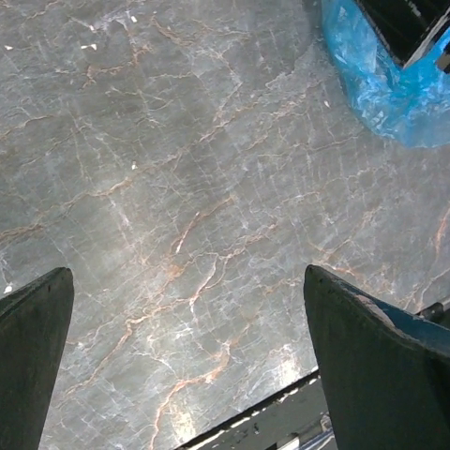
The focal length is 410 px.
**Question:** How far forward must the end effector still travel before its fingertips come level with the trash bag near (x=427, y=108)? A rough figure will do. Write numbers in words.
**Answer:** Twenty-two centimetres.

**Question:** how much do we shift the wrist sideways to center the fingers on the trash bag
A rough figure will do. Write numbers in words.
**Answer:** Right: twenty-one centimetres.

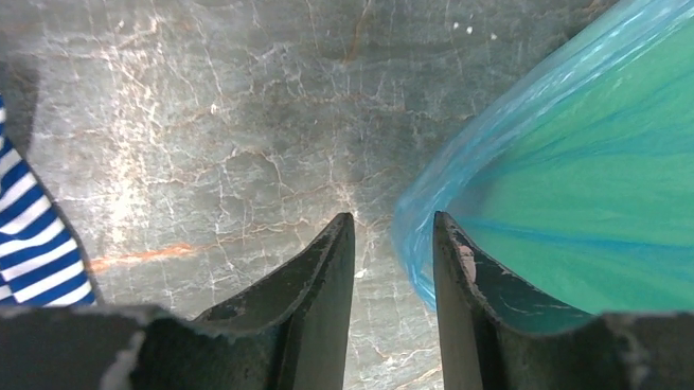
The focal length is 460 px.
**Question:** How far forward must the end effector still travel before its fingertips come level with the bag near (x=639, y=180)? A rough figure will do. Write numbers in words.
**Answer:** Seven centimetres.

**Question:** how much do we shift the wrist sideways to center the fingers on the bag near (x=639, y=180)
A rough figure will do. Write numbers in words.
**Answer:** Right: thirteen centimetres.

